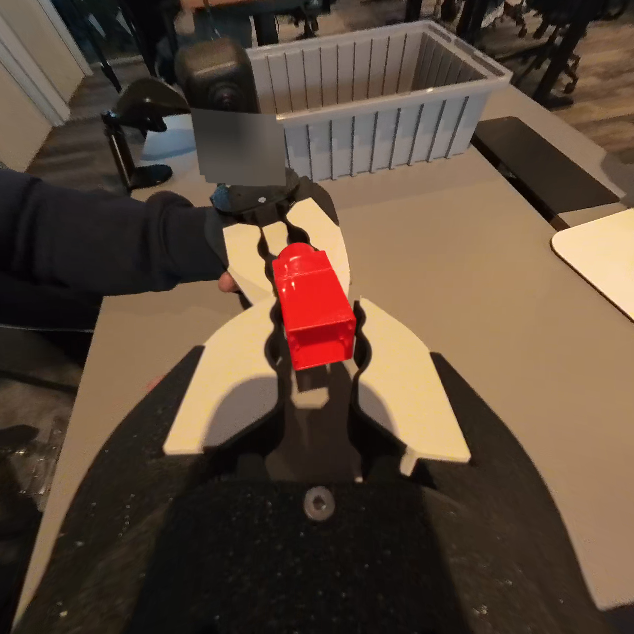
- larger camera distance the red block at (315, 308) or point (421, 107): Point (421, 107).
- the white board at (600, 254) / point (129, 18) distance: 2522 millimeters.
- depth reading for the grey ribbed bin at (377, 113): 358 millimeters.
